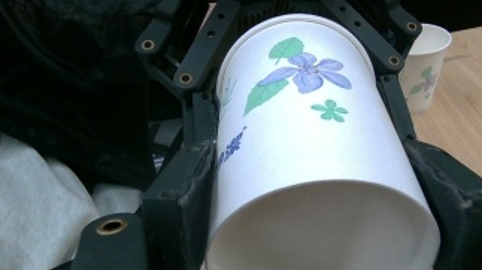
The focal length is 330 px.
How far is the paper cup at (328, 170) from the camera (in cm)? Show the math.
Physical size ≈ 4.5 cm
Edges: (216, 163), (413, 176)
Apparent size = √((413 − 216)² + (176 − 163)²) = 197 px
Depth = focal length × physical size ÷ apparent size = 330 × 4.5 ÷ 197 = 7.5 cm
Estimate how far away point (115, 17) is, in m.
0.270
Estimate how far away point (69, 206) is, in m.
0.255
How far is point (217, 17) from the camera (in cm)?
14.0
